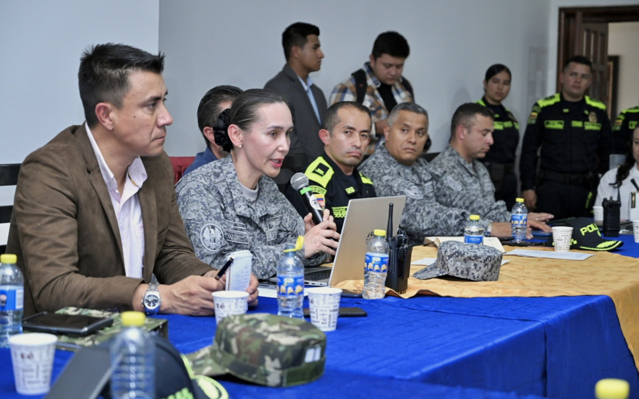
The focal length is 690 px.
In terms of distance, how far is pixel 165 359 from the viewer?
106 cm

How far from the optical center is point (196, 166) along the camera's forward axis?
2889 millimetres

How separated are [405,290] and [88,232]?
0.89 m

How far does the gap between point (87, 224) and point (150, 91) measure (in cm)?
38

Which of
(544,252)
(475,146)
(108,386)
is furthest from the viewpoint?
(475,146)

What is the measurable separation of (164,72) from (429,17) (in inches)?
116

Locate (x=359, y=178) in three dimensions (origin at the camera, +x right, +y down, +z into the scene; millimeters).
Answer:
(196, -103, 3385)

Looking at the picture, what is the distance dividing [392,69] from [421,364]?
12.9 ft

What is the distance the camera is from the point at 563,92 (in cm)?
607

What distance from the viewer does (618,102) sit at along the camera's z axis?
1055 cm

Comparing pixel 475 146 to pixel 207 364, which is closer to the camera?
pixel 207 364

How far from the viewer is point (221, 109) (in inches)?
119

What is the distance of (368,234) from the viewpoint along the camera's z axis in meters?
2.06

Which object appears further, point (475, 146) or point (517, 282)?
point (475, 146)

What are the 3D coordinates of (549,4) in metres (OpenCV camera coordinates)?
(2.50, -2.12, 7.54)

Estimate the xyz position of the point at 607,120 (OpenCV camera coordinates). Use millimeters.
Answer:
(2502, -687, 6027)

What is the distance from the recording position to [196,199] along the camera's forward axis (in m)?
2.15

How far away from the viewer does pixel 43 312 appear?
4.73 feet

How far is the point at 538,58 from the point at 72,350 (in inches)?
278

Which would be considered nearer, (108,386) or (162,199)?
(108,386)

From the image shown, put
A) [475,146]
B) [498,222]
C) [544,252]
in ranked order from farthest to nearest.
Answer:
[475,146] → [498,222] → [544,252]

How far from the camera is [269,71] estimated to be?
473 centimetres

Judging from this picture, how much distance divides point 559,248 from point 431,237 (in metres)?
0.55
